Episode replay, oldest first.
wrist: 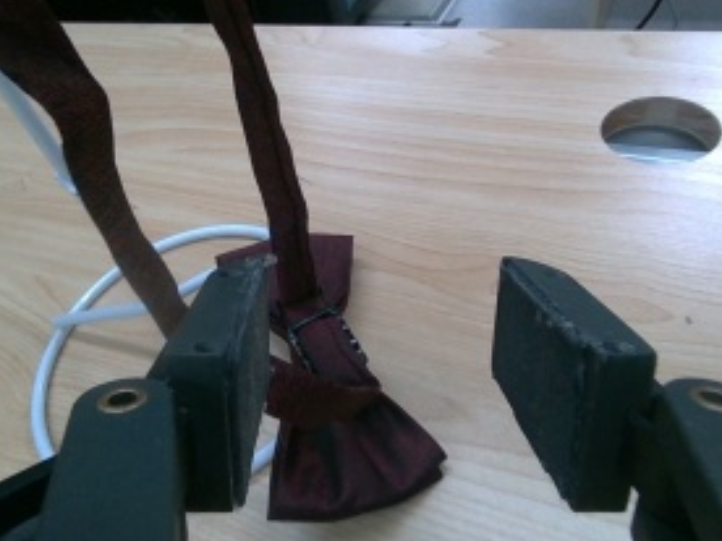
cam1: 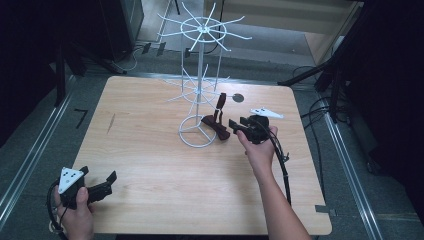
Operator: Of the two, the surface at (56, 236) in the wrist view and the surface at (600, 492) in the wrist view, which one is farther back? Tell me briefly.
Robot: The surface at (56, 236) in the wrist view is deeper.
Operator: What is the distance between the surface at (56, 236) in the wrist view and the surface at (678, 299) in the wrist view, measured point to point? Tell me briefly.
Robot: Around 301 mm, point to point.
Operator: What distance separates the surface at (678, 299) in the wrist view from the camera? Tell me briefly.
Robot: Its depth is about 210 mm.
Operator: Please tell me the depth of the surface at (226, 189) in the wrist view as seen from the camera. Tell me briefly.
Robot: The surface at (226, 189) in the wrist view sits about 302 mm away.
